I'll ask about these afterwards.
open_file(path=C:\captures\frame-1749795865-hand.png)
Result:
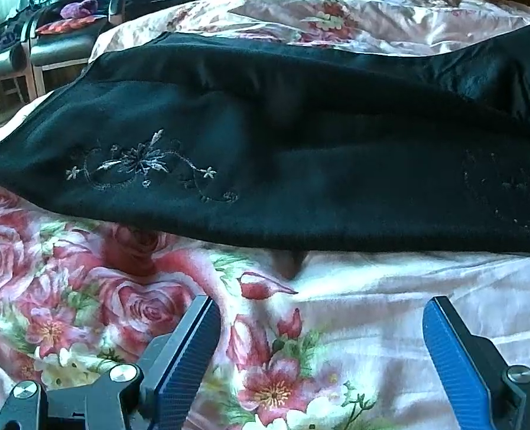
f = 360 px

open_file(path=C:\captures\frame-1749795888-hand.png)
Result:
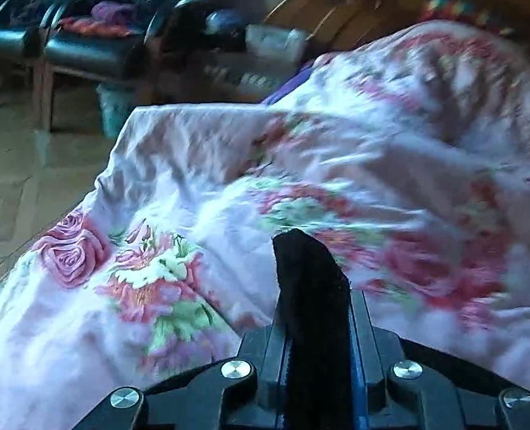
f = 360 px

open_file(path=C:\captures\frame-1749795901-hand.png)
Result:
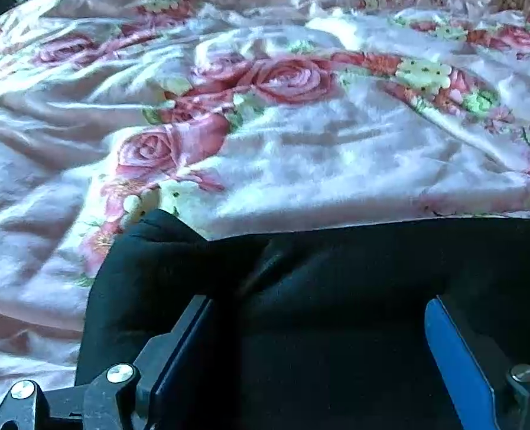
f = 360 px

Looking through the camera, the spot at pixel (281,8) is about 47.1 centimeters away.
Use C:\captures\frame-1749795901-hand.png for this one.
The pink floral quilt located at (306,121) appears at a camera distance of 26.4 centimeters.
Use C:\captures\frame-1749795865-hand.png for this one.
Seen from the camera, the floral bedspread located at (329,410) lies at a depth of 16.9 centimeters.
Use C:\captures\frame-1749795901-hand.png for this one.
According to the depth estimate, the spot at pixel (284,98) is 28.4 centimeters from the camera.
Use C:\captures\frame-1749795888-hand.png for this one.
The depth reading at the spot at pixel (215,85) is 152.2 centimeters.
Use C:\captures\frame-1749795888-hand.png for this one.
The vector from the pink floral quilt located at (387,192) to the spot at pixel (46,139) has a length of 164.8 centimeters.
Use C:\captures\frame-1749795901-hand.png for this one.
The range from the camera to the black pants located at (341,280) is 12.6 centimeters.
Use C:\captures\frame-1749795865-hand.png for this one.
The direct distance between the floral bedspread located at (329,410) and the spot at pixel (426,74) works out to 42.3 centimeters.
